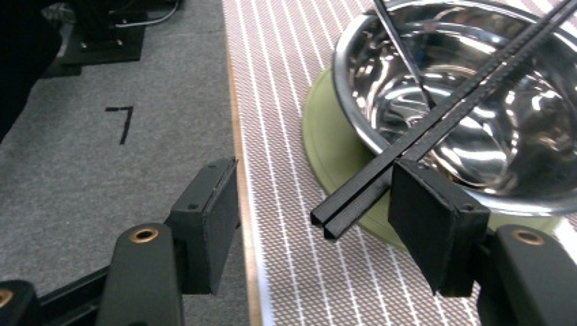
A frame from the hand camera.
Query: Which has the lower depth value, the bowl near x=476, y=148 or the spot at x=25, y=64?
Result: The bowl near x=476, y=148.
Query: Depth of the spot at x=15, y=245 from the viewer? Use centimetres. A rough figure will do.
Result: 79 cm.
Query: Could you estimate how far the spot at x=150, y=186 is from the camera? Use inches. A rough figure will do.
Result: 35 in.
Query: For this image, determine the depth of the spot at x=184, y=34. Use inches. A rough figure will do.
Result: 48 in.
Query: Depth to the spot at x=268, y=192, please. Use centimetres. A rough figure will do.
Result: 16 cm.
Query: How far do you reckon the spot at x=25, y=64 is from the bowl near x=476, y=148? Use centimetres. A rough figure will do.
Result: 122 cm.
